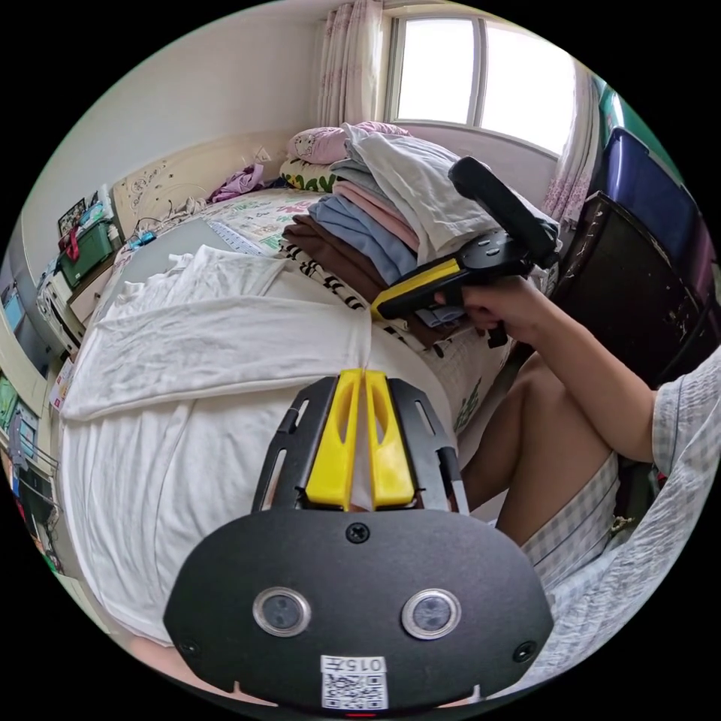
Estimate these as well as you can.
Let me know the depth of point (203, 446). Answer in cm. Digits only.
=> 13.9
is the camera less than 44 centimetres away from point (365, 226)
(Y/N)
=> Y
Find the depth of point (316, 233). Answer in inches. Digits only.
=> 13.6
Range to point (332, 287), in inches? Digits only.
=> 12.0
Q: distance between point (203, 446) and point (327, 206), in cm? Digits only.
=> 42.6
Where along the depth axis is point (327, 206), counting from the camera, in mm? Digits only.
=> 333
